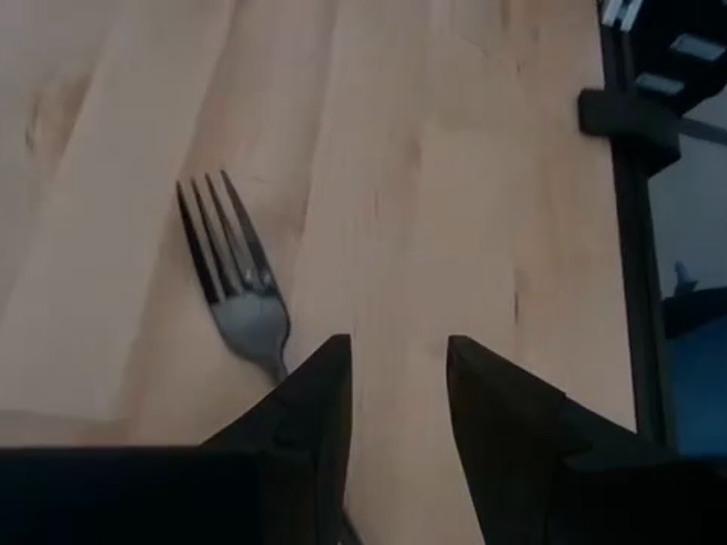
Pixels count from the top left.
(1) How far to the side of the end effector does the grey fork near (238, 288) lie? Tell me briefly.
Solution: Approximately 0.056 meters left.
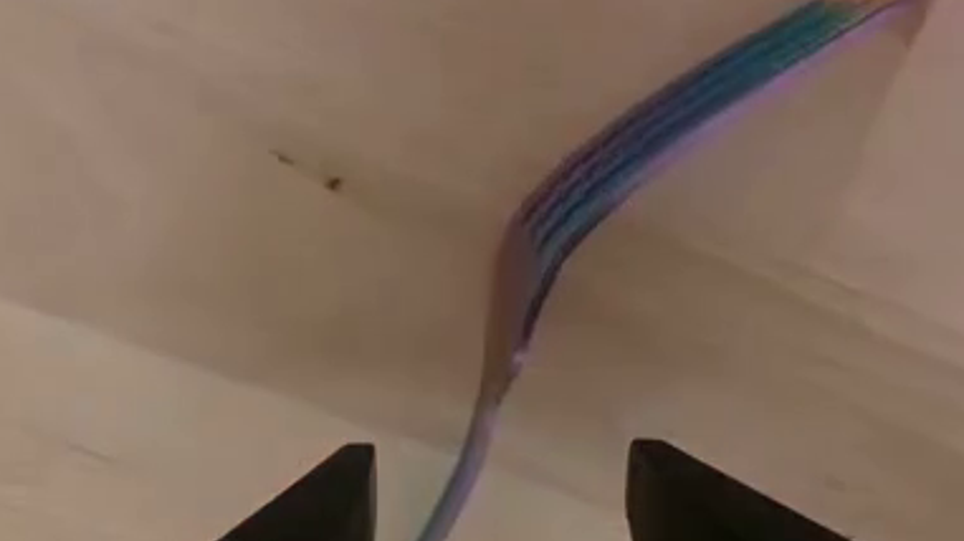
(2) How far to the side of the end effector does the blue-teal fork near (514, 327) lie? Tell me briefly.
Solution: Approximately 0.001 meters right.
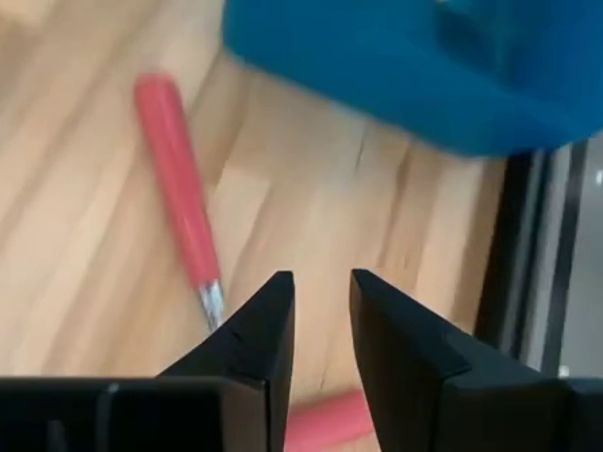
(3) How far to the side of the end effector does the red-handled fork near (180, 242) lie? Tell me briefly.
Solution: Approximately 0.055 meters left.
